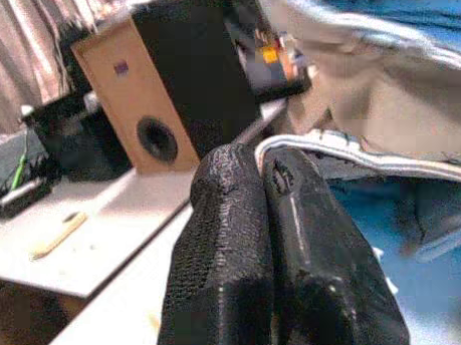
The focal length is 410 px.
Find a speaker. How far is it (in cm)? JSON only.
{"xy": [161, 65], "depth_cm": 81.5}
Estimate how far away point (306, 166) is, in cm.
8.1
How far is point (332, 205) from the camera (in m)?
0.07
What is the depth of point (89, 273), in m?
0.65
